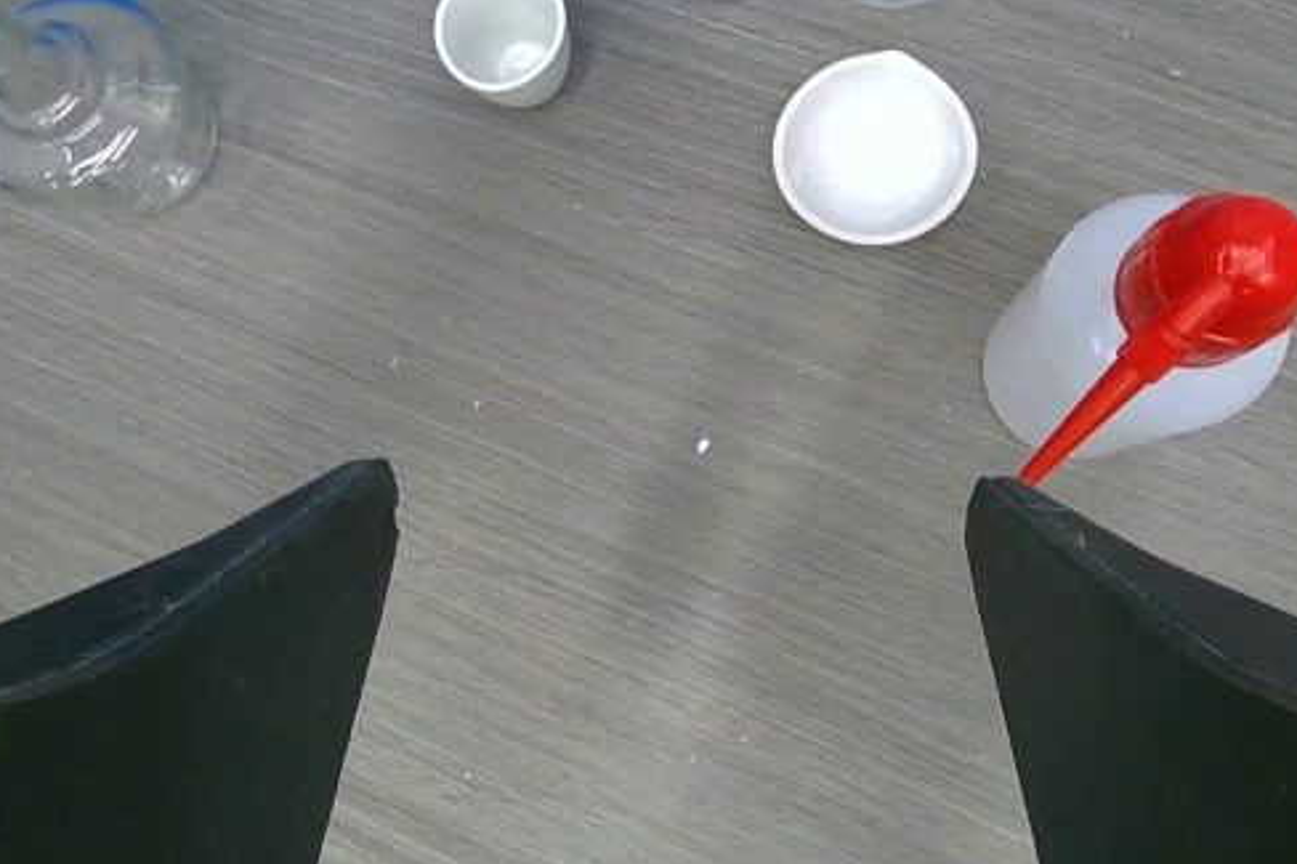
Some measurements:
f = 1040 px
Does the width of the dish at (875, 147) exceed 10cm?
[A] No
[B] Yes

[A] No

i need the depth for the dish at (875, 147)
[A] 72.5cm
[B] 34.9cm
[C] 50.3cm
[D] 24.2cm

[B] 34.9cm

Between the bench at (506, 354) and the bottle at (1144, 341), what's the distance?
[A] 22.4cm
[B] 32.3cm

[A] 22.4cm

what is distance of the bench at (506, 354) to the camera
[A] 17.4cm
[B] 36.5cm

[B] 36.5cm

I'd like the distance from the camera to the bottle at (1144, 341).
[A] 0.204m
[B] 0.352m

[A] 0.204m

